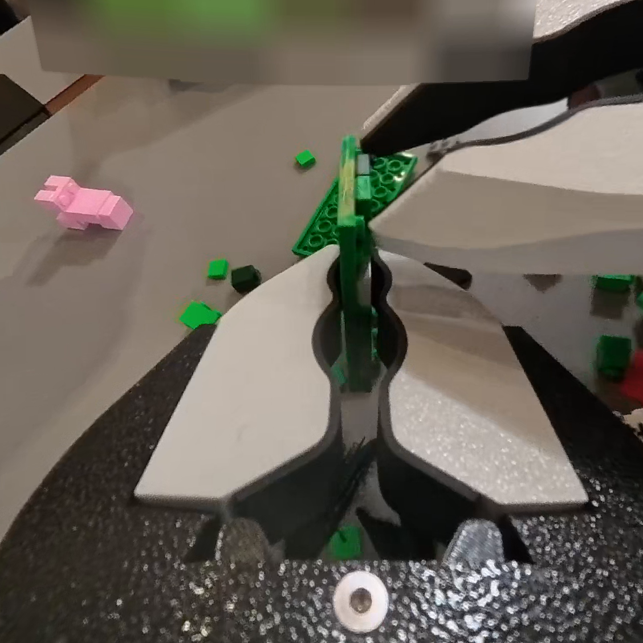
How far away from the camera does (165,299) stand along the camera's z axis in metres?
0.216

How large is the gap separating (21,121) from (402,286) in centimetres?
35.0

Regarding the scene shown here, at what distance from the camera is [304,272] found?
0.367 feet

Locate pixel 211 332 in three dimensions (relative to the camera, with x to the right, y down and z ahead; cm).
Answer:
(-2.2, 0.1, 9.5)

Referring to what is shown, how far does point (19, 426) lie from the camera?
0.209 metres

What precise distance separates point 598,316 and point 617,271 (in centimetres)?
9.4

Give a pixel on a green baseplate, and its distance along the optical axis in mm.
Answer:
(386, 177), 202 mm

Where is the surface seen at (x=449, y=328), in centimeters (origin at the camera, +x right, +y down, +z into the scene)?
(2.7, 0.0, 9.3)

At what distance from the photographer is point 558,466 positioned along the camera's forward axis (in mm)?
68

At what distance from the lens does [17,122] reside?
1.088ft

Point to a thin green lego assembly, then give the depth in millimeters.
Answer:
(350,204), 88 millimeters

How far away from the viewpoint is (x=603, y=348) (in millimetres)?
140

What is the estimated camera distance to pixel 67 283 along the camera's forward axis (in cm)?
24.0

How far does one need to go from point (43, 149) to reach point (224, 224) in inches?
6.65

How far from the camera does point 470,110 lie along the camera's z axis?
3.68 inches
